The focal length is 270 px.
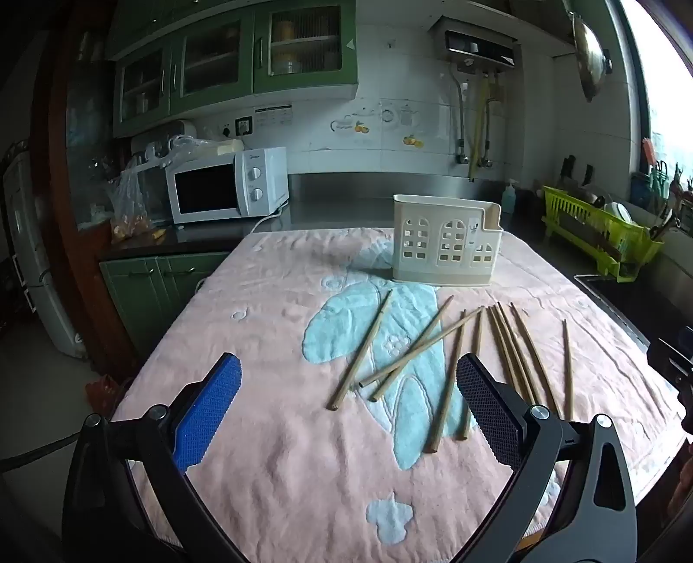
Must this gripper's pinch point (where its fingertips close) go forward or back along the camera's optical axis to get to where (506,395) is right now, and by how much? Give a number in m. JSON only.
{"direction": "back", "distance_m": 0.058}

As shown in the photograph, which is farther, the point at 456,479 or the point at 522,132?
the point at 522,132

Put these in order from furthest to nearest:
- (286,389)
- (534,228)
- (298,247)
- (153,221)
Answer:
(153,221)
(534,228)
(298,247)
(286,389)

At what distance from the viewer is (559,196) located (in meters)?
0.682

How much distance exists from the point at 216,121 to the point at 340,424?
1346mm

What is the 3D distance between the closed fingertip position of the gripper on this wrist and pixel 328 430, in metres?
0.141

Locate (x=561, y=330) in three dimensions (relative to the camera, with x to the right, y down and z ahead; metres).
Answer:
(0.339, 0.081, 0.321)

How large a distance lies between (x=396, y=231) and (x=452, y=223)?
92 mm

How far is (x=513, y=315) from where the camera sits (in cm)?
36.8

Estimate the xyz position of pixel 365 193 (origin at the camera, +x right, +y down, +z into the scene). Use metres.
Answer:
(0.077, -0.401, 1.197)

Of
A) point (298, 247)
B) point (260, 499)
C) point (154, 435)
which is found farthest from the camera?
point (298, 247)

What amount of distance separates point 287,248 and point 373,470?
20.23 inches

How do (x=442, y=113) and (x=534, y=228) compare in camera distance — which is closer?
(x=534, y=228)

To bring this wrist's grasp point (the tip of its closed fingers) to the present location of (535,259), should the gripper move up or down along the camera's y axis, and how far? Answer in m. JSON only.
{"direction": "up", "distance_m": 0.088}

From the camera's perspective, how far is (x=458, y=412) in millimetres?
232

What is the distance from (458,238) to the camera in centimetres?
41.1

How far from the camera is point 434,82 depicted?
0.945 metres

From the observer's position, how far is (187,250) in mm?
770

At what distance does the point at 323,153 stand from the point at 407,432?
46.11 inches

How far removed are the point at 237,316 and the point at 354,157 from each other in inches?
39.32

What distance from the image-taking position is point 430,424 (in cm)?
22.5

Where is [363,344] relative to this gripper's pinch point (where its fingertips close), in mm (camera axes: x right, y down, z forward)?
(18, 46, 201)

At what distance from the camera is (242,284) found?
46.1 centimetres

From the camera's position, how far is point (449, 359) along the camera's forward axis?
0.989 ft

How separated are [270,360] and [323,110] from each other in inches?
44.22

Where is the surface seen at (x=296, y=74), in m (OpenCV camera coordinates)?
(-0.177, -0.694, 0.695)

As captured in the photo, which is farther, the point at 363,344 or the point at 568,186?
the point at 568,186
